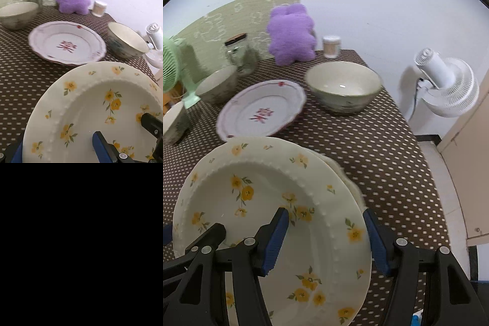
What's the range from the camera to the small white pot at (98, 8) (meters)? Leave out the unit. 0.419
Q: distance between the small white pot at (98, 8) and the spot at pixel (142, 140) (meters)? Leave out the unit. 0.487
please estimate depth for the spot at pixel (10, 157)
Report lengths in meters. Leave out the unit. 0.056
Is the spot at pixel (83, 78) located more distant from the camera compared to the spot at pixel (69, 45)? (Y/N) N.
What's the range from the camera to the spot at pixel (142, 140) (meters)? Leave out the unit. 0.126
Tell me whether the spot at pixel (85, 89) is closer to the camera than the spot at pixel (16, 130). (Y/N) Y.
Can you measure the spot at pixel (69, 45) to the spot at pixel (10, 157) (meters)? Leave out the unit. 0.256
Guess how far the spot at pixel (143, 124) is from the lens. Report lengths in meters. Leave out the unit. 0.128
